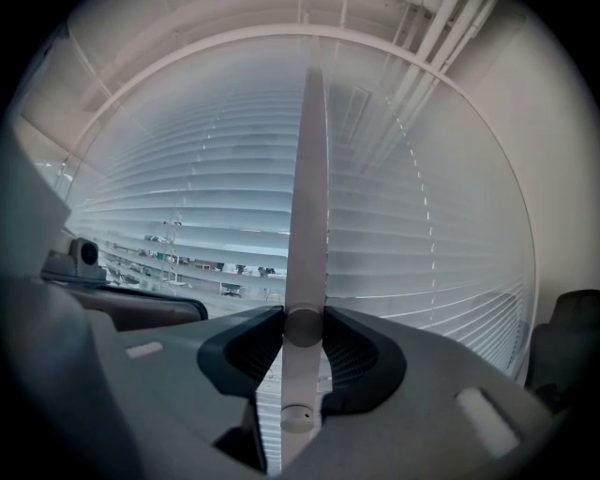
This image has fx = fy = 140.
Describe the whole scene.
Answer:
A wide-angle view looks past a grey gripper with dark ribbed fingers toward a window covered by horizontal blinds. A long, flat greyish strip stands upright in the middle of the view, and pale walls and ceiling pipes surround the window.
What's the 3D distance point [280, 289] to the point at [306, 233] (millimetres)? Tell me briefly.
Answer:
Approximately 73 mm.
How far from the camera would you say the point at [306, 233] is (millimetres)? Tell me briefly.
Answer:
Roughly 110 mm from the viewpoint.
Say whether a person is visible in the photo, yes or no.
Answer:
No, there is no person visible.
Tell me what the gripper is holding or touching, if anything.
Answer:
It appears to be holding a long, flat greyish strip between its dark fingers.
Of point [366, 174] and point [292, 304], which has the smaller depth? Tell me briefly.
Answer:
It looks like point [292, 304] is nearer.
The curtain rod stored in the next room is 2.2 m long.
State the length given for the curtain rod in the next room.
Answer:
2.2 m
